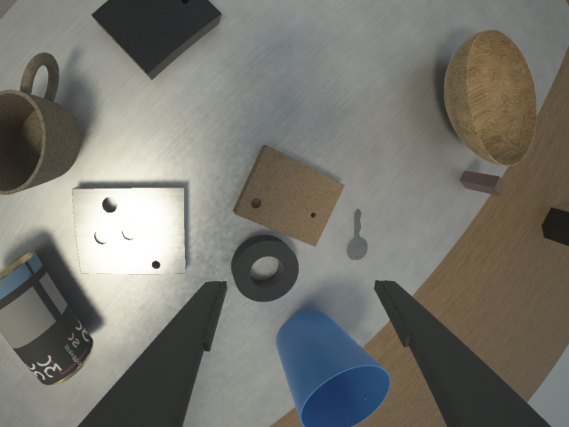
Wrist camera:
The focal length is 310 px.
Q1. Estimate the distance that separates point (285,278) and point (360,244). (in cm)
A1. 9.2

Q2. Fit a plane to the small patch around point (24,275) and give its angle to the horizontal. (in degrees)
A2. 65

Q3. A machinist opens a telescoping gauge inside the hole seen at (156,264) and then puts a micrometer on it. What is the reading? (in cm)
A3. 0.8

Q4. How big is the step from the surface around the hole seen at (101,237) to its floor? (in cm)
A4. 0.4

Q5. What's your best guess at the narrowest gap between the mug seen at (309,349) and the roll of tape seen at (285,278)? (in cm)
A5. 4.0

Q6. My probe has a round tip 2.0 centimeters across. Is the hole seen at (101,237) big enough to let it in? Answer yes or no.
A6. No.

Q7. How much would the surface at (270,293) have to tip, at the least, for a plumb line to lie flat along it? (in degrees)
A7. 90

